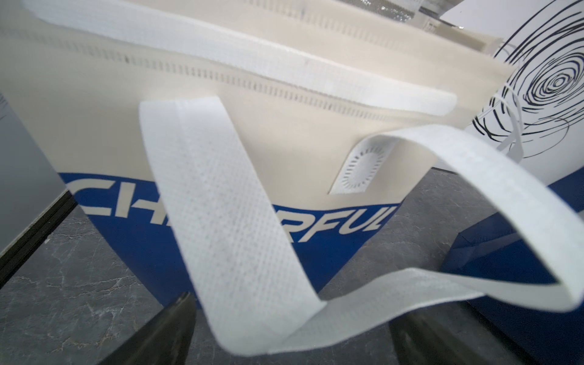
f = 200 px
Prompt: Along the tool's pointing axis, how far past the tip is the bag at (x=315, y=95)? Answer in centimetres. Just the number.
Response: 2.1

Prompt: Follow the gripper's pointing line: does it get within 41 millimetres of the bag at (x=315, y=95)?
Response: no

